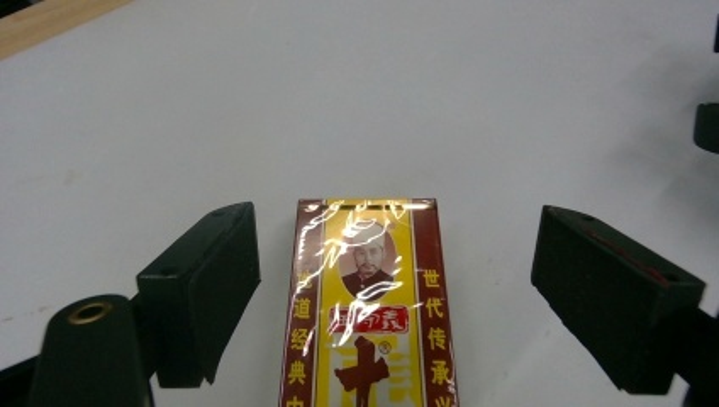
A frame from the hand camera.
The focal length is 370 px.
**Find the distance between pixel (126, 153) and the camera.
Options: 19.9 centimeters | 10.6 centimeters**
19.9 centimeters

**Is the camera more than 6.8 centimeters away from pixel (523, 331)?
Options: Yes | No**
Yes

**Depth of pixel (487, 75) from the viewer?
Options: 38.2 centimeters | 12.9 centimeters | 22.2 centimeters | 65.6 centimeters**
22.2 centimeters

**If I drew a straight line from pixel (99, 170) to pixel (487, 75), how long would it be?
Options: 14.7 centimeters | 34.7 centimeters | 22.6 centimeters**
22.6 centimeters

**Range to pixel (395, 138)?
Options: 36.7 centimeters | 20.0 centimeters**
20.0 centimeters

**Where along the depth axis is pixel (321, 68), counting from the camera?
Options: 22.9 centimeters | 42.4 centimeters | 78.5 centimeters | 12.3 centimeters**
22.9 centimeters

